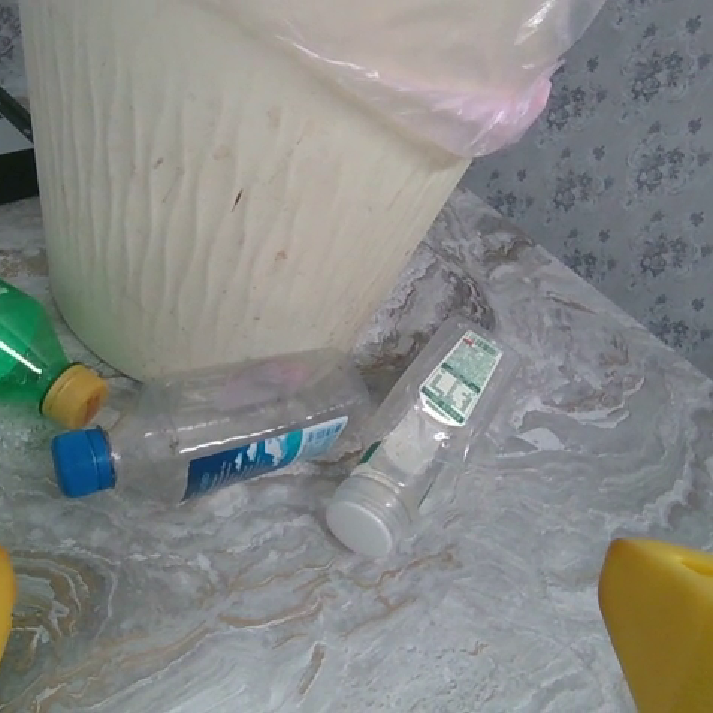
Prompt: Say right or left: where are the gripper jaws relative to the yellow cap near (75, 396) in the photo?
Response: right

Prompt: Holding the camera still, in which sideways direction must the blue label near (247, 461) be moved to be centred in the image?
Response: right

